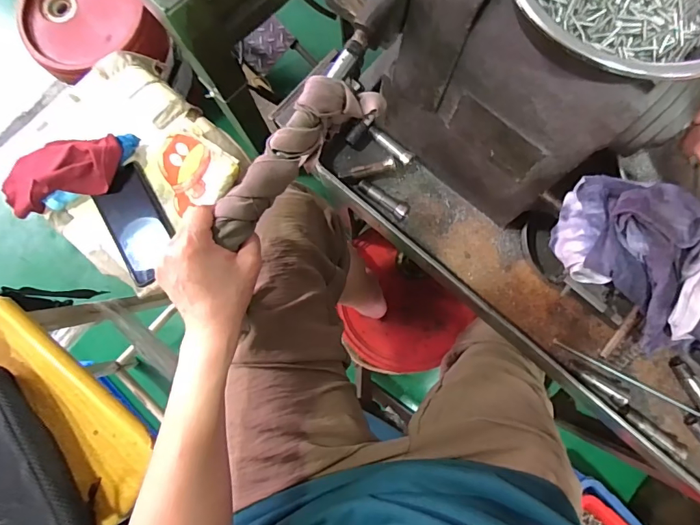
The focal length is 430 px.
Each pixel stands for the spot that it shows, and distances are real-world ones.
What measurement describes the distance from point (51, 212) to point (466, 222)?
0.573 metres

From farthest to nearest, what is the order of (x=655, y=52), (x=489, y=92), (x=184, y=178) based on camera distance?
1. (x=184, y=178)
2. (x=489, y=92)
3. (x=655, y=52)

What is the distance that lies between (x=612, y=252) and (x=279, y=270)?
30.3 centimetres

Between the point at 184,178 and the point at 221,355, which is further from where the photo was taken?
the point at 184,178

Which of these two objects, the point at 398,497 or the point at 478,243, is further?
the point at 478,243

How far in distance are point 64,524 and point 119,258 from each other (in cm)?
31.1

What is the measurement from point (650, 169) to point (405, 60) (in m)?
0.257

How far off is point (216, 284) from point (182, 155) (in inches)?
13.55

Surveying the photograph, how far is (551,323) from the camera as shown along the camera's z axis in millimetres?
551

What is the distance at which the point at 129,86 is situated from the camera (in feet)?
2.064

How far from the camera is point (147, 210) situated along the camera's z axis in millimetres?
656

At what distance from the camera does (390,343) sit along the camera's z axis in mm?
874

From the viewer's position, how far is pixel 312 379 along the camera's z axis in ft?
1.416

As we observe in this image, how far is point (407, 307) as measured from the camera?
2.979 ft

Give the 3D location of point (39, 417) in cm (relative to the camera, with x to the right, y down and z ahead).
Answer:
(-35.5, 17.8, 50.6)

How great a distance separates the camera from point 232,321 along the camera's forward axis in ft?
1.156

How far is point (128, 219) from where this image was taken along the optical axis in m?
0.629

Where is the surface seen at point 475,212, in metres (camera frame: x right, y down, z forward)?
(0.169, -0.067, 0.578)

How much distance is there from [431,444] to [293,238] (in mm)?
255

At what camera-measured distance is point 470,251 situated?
0.575 m

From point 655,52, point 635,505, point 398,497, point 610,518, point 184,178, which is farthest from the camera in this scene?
point 635,505

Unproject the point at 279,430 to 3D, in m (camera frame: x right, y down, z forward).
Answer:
(-0.065, 0.155, 0.403)

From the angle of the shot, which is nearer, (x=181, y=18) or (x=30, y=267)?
(x=181, y=18)
